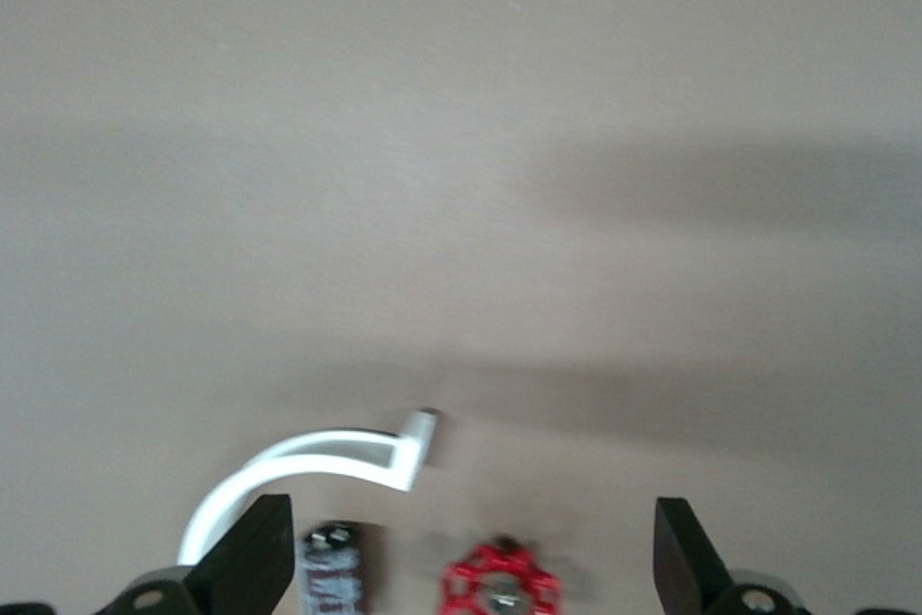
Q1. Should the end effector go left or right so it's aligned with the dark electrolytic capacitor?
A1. left

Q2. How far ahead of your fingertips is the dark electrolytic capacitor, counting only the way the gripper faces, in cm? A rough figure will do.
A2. 9 centimetres

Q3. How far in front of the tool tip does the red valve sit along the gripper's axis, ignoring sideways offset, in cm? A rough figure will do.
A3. 8 centimetres

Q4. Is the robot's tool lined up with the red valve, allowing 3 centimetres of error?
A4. no

